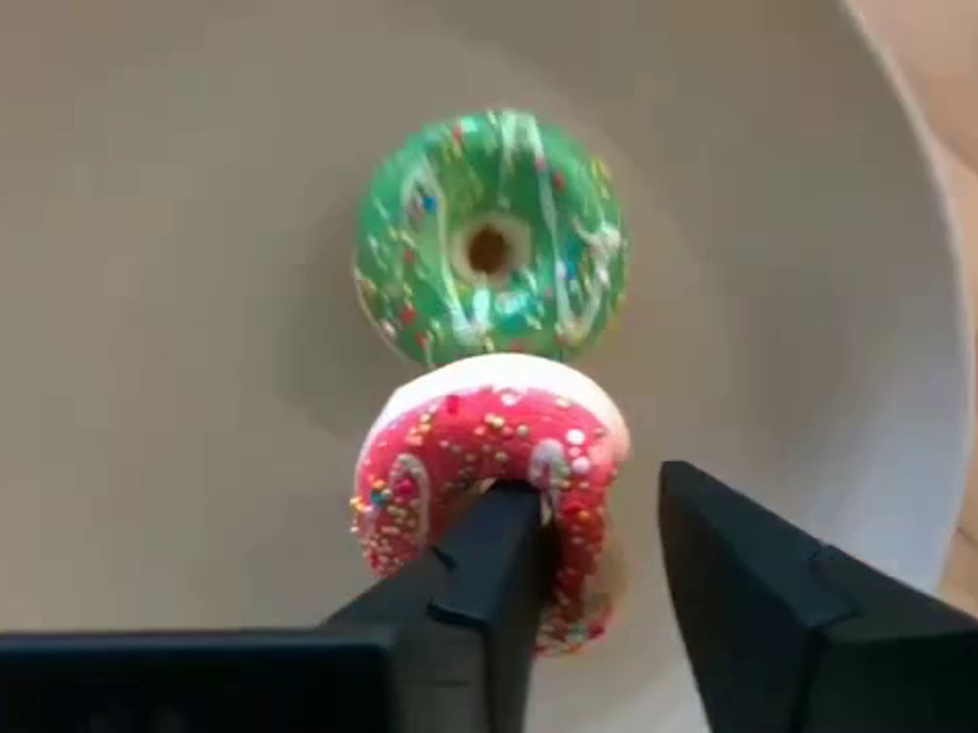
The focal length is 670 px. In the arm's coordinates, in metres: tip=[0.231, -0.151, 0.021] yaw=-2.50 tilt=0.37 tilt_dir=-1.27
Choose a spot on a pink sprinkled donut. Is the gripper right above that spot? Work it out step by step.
Pink sprinkled donut: at (474, 484)
Spot straight below the gripper: (611, 486)
Offset right in the image ≈ -0.023 m
Offset up in the image ≈ 0.003 m
Image right, in the arm's axes = (cos(yaw), sin(yaw)) = (cos(-2.50), sin(-2.50)) = (-0.801, -0.598)
Image up, in the arm's axes = (-sin(yaw), cos(yaw)) = (0.598, -0.801)
Move = offset right × image right + offset up × image up = -0.023 × (-0.801, -0.598) + 0.003 × (0.598, -0.801) = (0.020, 0.011) m
Target = tip + move = (0.231, -0.151) + (0.020, 0.011) = (0.251, -0.140) m
Length of the move = √(0.020² + 0.011²) = 0.023 m
Lined up (within 0.02 m)? 0.023 ≥ 0.02, so no
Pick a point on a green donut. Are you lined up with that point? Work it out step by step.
Green donut: at (491, 235)
Spot straight below the gripper: (611, 486)
Offset right in the image ≈ -0.019 m
Offset up in the image ≈ 0.042 m
Image right, in the arm's axes = (cos(yaw), sin(yaw)) = (cos(-2.50), sin(-2.50)) = (-0.801, -0.598)
Image up, in the arm's axes = (-sin(yaw), cos(yaw)) = (0.598, -0.801)
Move = offset right × image right + offset up × image up = -0.019 × (-0.801, -0.598) + 0.042 × (0.598, -0.801) = (0.040, -0.022) m
Target = tip + move = (0.231, -0.151) + (0.040, -0.022) = (0.271, -0.173) m
Length of the move = √(0.040² + (-0.022)²) = 0.046 m
Lined up (within 0.02 m)? 0.046 ≥ 0.02, so no
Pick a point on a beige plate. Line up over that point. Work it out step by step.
Beige plate: at (122, 309)
Spot straight below the gripper: (611, 486)
Offset right in the image ≈ -0.086 m
Offset up in the image ≈ 0.030 m
Image right, in the arm's axes = (cos(yaw), sin(yaw)) = (cos(-2.50), sin(-2.50)) = (-0.801, -0.598)
Image up, in the arm's axes = (-sin(yaw), cos(yaw)) = (0.598, -0.801)
Move = offset right × image right + offset up × image up = -0.086 × (-0.801, -0.598) + 0.030 × (0.598, -0.801) = (0.087, 0.027) m
Target = tip + move = (0.231, -0.151) + (0.087, 0.027) = (0.318, -0.124) m
Length of the move = √(0.087² + 0.027²) = 0.091 m
Lined up to begin with (within 0.02 m)? 0.091 ≥ 0.02, so no
